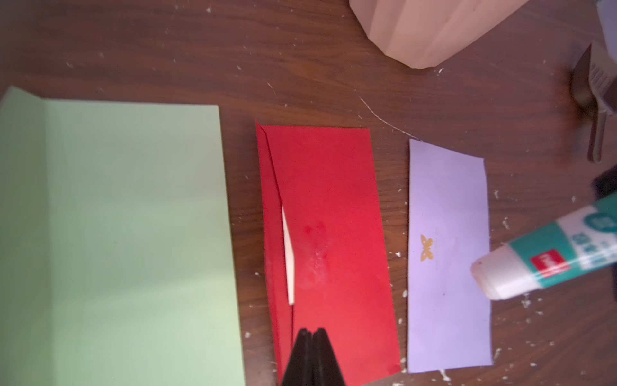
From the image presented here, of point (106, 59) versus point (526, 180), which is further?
point (526, 180)

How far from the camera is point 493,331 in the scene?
0.242 metres

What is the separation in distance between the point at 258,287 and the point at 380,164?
158mm

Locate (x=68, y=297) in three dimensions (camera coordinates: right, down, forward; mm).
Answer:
(-154, 52, 138)

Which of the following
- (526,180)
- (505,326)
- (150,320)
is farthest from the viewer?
(526,180)

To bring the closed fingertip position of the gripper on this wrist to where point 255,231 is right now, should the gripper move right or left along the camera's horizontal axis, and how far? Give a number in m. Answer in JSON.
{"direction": "left", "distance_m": 0.044}

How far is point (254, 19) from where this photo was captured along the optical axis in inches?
7.62

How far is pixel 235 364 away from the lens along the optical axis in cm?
16.2

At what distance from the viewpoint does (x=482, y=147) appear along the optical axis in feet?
0.877

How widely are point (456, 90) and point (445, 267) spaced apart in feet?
0.650

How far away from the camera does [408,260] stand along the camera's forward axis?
216 mm

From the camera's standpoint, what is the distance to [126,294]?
0.147m

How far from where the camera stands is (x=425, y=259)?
22.3 cm

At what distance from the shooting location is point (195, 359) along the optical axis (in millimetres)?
155

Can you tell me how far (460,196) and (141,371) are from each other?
32.2cm

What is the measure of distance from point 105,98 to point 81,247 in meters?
0.098

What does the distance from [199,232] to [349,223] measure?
0.126 meters

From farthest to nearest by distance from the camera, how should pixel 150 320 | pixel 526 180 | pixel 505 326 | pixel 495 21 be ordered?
pixel 526 180, pixel 505 326, pixel 495 21, pixel 150 320

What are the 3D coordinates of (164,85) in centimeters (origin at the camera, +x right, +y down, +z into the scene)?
(-11.2, -8.9, 16.7)

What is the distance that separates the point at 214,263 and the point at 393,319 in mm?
167

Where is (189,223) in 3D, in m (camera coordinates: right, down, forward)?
(-0.090, 0.010, 0.163)

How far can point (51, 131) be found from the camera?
0.144m

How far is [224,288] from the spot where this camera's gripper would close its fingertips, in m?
0.096

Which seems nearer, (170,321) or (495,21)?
(170,321)

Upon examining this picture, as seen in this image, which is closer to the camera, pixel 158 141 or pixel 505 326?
pixel 158 141

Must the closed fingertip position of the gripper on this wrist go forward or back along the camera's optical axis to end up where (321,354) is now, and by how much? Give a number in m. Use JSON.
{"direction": "back", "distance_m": 0.019}

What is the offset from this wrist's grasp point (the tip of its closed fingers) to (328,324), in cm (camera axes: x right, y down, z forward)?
(1.6, 4.1, 9.0)
